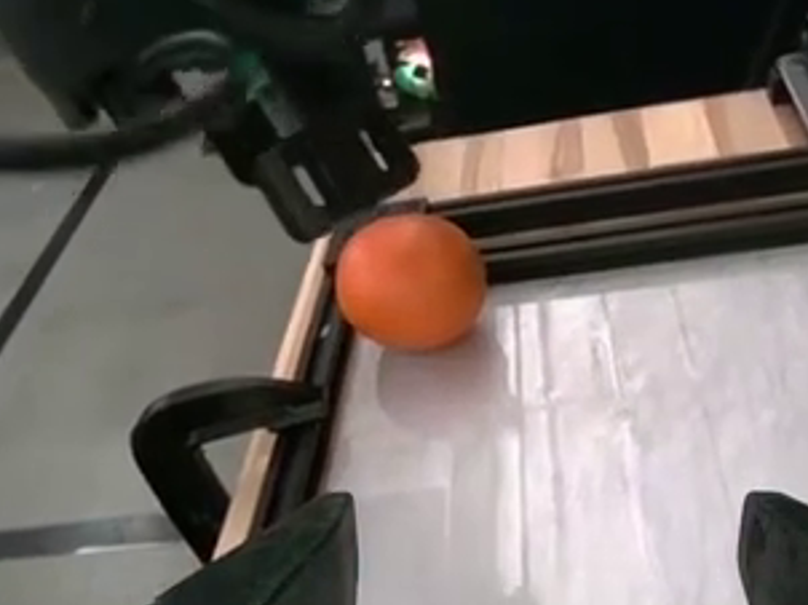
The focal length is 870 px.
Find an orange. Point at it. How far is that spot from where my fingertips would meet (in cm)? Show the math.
Where the fingertips would meet: pixel (549, 537), depth ≈ 11.0 cm
Orange: pixel (410, 269), depth ≈ 43.5 cm
Ahead = object depth − fingertip depth = 43.5 − 11.0 = 32.5 cm
Right of the fingertips ≈ -3.9 cm
Down from the fingertips ≈ -7.7 cm
Distance = √(ahead² + right² + down²) = √(32.5² + (-3.9)² + (-7.7)²) = 33.6 cm
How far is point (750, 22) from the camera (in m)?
1.487
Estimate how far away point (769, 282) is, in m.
0.460
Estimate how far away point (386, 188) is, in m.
0.310
